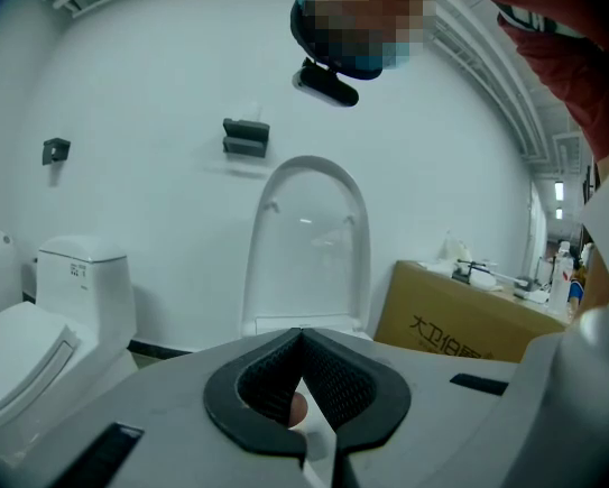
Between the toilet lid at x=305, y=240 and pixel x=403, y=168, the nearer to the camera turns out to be the toilet lid at x=305, y=240.
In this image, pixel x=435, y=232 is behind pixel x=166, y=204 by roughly 34.9 centimeters.
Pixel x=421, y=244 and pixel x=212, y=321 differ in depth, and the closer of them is pixel x=212, y=321.
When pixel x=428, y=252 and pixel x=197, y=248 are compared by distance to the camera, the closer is pixel x=197, y=248.
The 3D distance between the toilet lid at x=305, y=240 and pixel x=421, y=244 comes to 75.9 centimeters.
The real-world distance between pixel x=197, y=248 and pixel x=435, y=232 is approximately 124.2 centimeters.
